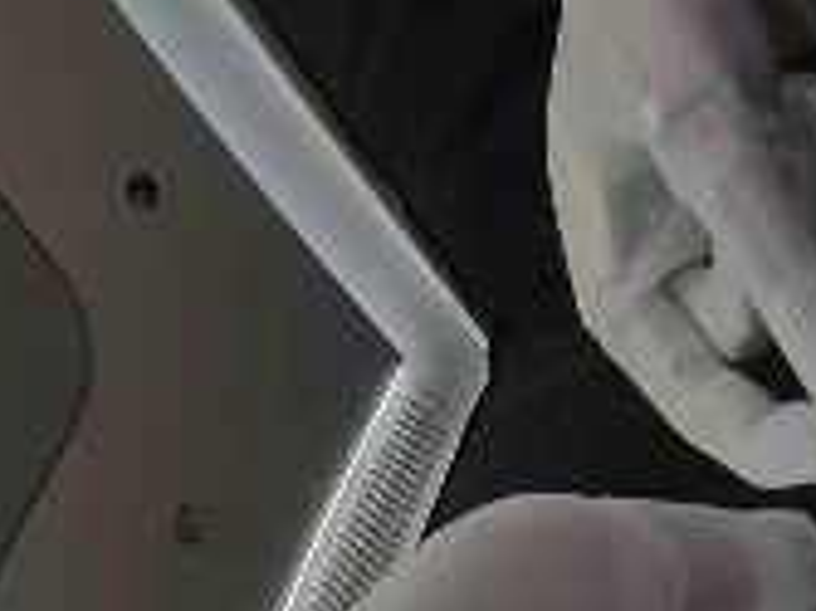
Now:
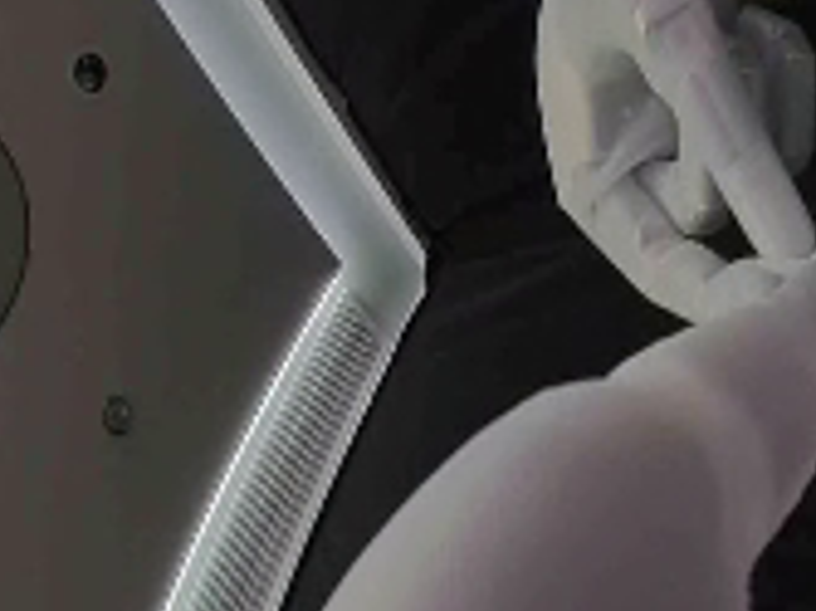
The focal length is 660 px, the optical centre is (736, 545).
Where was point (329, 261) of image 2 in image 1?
[391, 355]
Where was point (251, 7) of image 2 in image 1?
[296, 110]
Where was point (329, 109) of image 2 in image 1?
[381, 204]
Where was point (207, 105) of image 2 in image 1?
[259, 210]
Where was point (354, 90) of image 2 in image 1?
[404, 182]
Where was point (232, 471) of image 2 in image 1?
[304, 571]
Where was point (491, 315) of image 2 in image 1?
[556, 396]
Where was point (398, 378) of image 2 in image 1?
[463, 467]
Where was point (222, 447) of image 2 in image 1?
[293, 547]
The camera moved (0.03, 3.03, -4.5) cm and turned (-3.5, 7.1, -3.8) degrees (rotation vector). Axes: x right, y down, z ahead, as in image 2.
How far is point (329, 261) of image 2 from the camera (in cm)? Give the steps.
In image 1: (391, 355)
Lens distortion: too large to triangulate
Depth by eye ≈ 125.6 cm
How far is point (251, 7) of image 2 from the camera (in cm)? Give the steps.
In image 1: (296, 110)
Lens distortion: too large to triangulate
Depth by eye ≈ 96.7 cm
